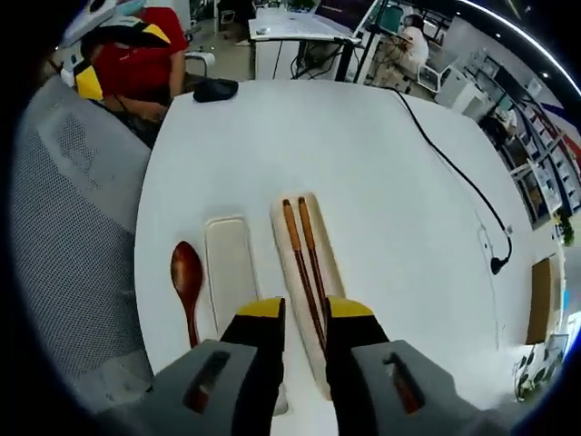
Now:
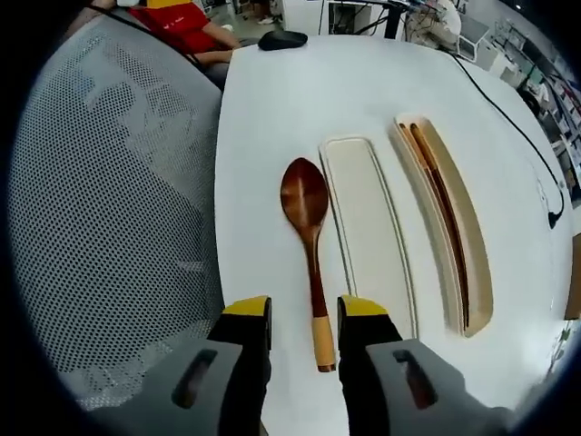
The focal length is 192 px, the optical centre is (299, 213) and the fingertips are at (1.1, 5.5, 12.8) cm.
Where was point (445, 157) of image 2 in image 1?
[323, 232]
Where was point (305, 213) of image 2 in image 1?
[184, 286]
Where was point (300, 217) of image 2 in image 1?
[181, 290]
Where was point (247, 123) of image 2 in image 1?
[160, 193]
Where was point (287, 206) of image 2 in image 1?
[174, 278]
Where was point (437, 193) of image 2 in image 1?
[304, 272]
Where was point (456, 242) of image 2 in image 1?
[316, 316]
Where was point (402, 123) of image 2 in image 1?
[287, 200]
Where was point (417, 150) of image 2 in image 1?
[292, 229]
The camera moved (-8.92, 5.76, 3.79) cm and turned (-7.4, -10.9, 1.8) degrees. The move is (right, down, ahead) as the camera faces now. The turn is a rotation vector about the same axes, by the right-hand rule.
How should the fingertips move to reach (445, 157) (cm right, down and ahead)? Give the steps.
Same point in image 1: (323, 232)
Lens distortion: too large to triangulate
Estimated depth: about 15.2 cm
Right of the camera: about 15.3 cm
Down from the camera: about -5.9 cm
From the fingertips = (right, down, depth) - fingertips = (15.3, -5.9, 15.2) - (1.1, 5.5, 12.8) = (14.2, -11.4, 2.4) cm
Between the fingers? no
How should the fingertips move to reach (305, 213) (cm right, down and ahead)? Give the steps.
Same point in image 1: (184, 286)
Lens distortion: too large to triangulate
Estimated depth: about 15.4 cm
Right of the camera = (x - centre x) * depth / focal length = (305 - 299) * 15.4 / 192 = 0.5 cm
Down from the camera = (y - centre y) * depth / focal length = (213 - 213) * 15.4 / 192 = 0.0 cm
From the fingertips = (right, down, depth) - fingertips = (0.5, 0.0, 15.4) - (1.1, 5.5, 12.8) = (-0.6, -5.5, 2.6) cm
Between the fingers? no
